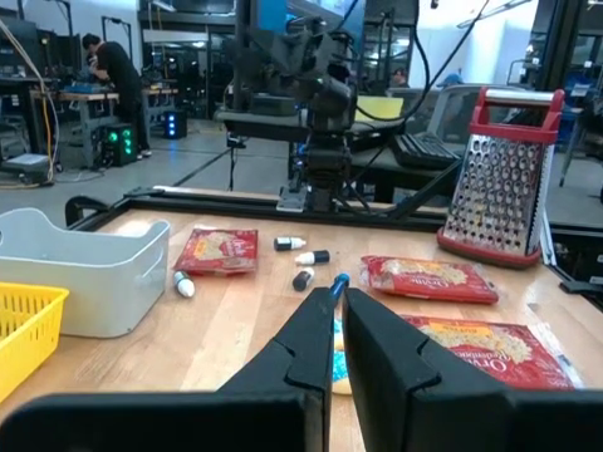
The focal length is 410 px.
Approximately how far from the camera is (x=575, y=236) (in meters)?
0.741

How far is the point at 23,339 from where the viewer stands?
30.7 centimetres

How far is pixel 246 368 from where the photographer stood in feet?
0.215

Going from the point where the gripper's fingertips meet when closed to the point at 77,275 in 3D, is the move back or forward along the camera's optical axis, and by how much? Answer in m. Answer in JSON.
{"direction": "forward", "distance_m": 0.245}

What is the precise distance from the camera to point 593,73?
15.007 ft

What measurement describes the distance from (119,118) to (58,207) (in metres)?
1.774

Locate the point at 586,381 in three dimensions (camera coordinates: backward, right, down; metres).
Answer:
(-0.376, 0.265, 0.145)

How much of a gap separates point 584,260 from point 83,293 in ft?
2.677

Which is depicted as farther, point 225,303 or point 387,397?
point 225,303

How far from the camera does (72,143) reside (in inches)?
174.64

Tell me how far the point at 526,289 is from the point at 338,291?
27.0cm

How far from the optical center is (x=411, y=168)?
0.996 metres

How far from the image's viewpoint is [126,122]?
462.3 centimetres

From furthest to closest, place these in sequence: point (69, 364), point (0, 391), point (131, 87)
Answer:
point (131, 87), point (69, 364), point (0, 391)

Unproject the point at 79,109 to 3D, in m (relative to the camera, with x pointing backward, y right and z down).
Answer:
(-4.150, -2.285, -1.196)

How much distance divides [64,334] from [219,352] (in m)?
0.150

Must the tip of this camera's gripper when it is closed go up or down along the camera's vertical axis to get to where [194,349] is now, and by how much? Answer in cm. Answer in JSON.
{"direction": "down", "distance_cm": 9.7}

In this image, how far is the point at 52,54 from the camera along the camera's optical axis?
4.009 metres

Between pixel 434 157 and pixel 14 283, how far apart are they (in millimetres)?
862

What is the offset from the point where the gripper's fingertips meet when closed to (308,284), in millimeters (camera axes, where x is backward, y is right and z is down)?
(-412, 0, 55)

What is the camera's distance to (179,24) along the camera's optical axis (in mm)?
4810

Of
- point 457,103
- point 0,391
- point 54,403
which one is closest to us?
point 54,403

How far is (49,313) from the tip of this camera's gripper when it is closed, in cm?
31.8

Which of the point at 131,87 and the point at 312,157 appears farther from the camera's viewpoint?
the point at 131,87

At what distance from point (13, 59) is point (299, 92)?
4234mm

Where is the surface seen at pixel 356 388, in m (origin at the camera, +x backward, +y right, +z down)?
(-0.091, 0.012, 0.036)

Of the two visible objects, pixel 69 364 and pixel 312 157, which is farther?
pixel 312 157
